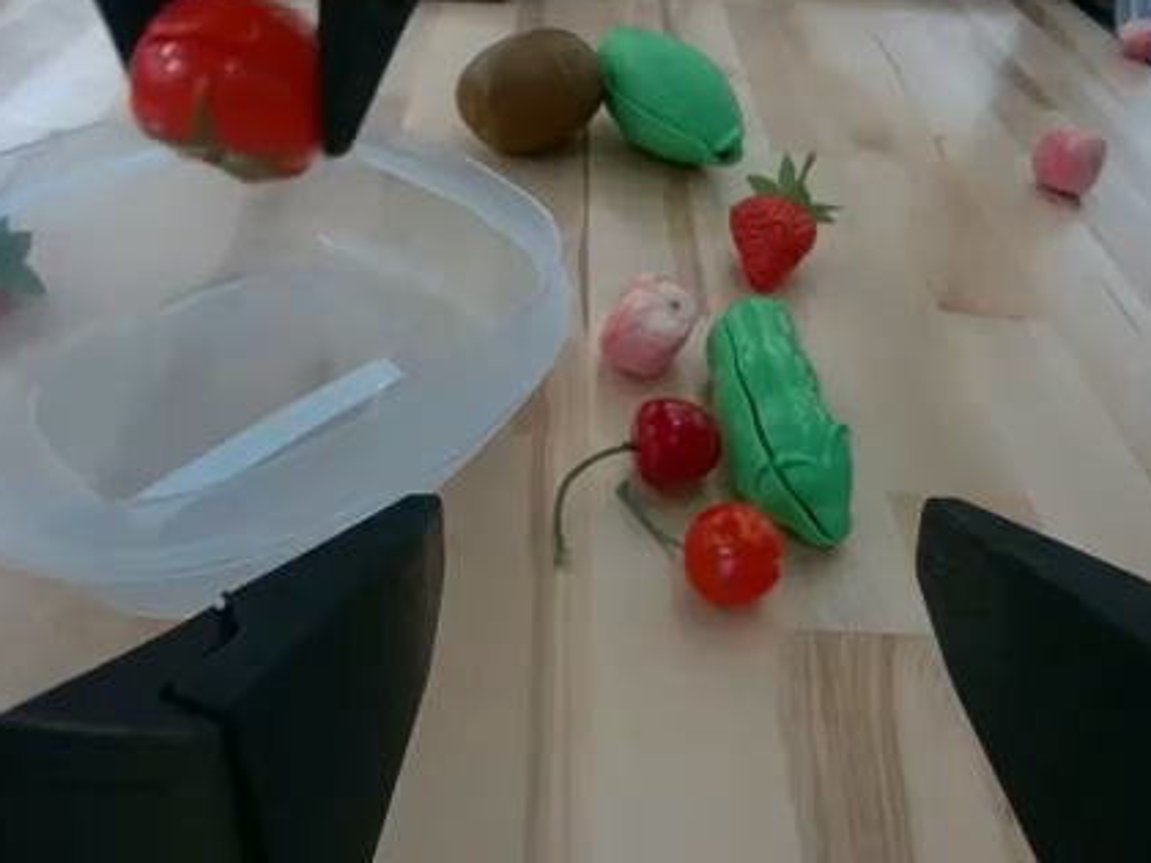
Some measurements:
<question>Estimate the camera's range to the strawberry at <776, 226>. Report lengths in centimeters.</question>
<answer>roughly 30.5 centimeters</answer>
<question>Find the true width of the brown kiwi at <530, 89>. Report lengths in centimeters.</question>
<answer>roughly 6.1 centimeters</answer>
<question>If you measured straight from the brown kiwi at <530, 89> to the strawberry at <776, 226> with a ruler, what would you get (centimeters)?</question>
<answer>roughly 12.1 centimeters</answer>
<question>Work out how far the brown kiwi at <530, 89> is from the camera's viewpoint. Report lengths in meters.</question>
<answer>roughly 0.357 meters</answer>
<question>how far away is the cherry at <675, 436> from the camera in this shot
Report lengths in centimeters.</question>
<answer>roughly 23.6 centimeters</answer>
